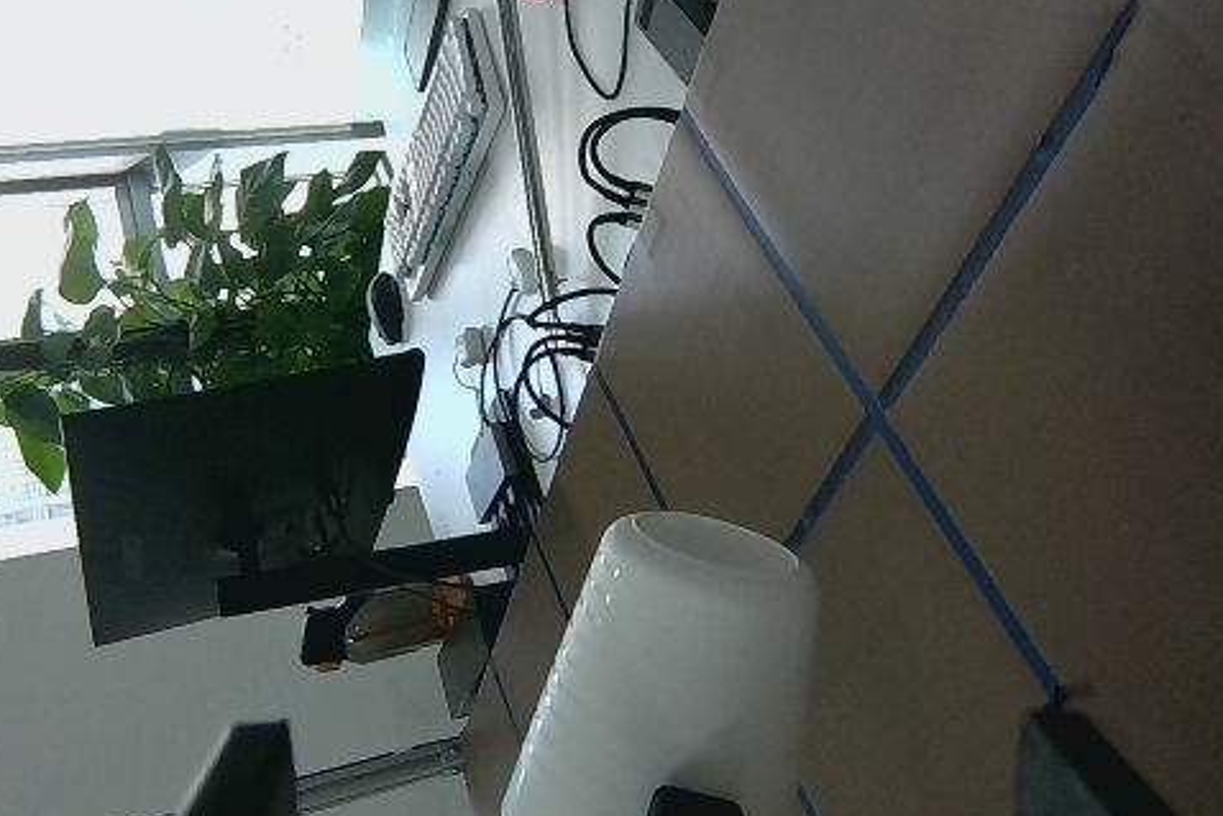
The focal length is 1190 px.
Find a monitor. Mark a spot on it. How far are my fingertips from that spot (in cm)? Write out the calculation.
Where the fingertips would meet: at (647, 742), depth ~ 16.0 cm
Monitor: at (205, 492), depth ~ 112.6 cm
Ahead = object depth - fingertip depth = 112.6 - 16.0 = 96.6 cm
Right of the fingertips ~ -34.7 cm
Down from the fingertips ~ 11.1 cm
Distance = sqrt(ahead**2 + right**2 + down**2) = sqrt(96.6**2 + (-34.7)**2 + 11.1**2) = 103.2 cm
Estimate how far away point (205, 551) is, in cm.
121.5
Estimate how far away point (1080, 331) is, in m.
0.46
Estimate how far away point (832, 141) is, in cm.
59.3
